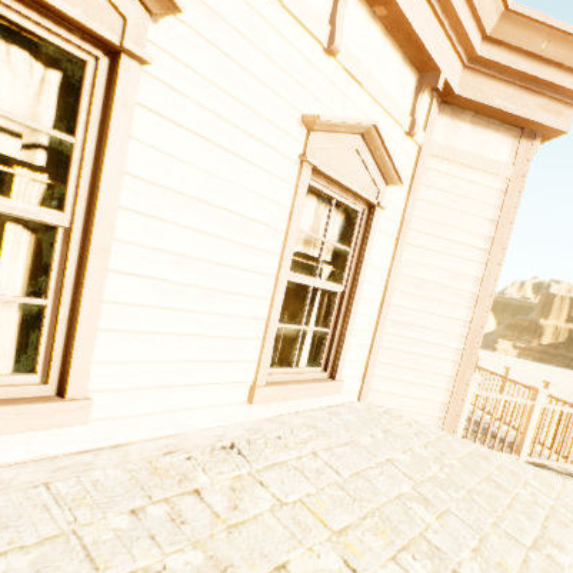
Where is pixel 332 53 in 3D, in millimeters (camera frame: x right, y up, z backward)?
(337, 1590, -3417)

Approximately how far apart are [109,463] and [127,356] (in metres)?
0.59

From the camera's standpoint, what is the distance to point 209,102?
2.75m

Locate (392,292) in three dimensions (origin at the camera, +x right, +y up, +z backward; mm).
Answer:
(1142, -82, -4844)

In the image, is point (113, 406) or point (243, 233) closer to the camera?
point (113, 406)

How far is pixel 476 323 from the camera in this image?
4973 millimetres

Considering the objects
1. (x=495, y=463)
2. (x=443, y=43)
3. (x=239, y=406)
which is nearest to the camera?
(x=239, y=406)

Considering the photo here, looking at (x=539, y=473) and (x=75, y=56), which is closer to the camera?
(x=75, y=56)

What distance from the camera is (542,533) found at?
3.58 metres

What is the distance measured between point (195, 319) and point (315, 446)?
144 cm

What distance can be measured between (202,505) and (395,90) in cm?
370

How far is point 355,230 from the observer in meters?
4.28

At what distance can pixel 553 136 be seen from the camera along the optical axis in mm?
4973

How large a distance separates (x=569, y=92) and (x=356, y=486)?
4.41 meters

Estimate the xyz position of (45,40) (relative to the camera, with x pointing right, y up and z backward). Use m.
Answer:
(-1.07, 1.08, -2.32)

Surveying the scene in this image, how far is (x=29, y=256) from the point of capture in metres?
2.42

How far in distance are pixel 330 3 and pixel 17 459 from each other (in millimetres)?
3381

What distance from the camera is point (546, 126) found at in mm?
4800

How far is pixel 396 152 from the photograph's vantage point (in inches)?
174

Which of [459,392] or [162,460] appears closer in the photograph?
[162,460]

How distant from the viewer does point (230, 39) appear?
9.19 ft

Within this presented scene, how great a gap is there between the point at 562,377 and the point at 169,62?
79.6m

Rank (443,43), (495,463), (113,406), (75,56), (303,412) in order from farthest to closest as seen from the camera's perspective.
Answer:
(495,463)
(443,43)
(303,412)
(113,406)
(75,56)
